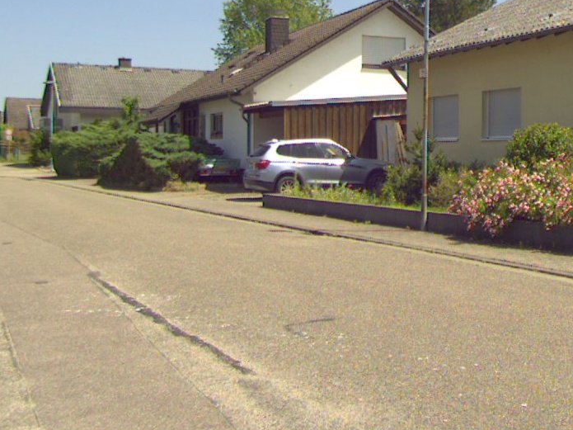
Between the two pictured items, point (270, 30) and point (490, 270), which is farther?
point (270, 30)

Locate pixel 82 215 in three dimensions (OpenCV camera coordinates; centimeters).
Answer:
(-401, 0, 1661)

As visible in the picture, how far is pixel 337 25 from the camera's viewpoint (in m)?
29.5

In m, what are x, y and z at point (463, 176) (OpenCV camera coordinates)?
(3.57, -0.74, 16.02)

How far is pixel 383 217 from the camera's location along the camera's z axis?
637 inches

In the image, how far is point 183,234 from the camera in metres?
13.2

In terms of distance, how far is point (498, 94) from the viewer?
20.0 metres

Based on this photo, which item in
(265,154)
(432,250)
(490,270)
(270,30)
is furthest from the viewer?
(270,30)

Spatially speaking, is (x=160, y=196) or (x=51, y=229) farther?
(x=160, y=196)

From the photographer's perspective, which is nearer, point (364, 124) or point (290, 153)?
point (290, 153)

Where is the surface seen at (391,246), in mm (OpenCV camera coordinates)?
(1569, 444, 11985)

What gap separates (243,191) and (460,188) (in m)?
10.2

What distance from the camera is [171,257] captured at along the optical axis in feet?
35.2

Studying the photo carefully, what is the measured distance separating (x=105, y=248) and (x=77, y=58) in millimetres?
50539

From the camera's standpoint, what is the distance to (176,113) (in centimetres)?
4025

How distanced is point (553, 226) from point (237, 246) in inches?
190

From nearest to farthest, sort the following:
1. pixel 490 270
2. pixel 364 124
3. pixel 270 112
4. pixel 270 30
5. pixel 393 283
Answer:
1. pixel 393 283
2. pixel 490 270
3. pixel 364 124
4. pixel 270 112
5. pixel 270 30

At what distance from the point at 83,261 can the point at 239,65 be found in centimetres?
2290

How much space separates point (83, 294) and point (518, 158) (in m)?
7.96

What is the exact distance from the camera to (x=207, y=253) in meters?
11.2

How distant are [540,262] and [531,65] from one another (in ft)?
30.2

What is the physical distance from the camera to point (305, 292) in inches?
330

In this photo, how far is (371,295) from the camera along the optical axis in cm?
808
